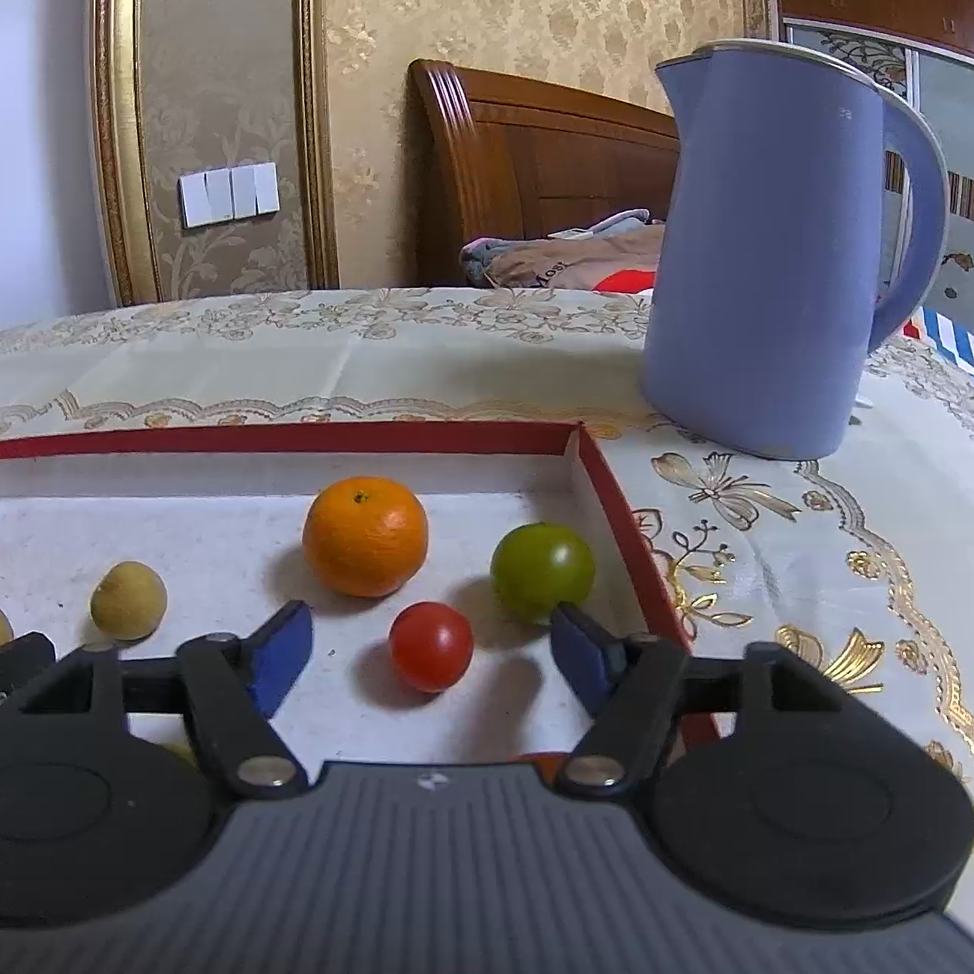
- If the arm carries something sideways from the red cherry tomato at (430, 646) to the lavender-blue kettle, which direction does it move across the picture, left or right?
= right
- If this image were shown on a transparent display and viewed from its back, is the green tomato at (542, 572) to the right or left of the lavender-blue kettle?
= right
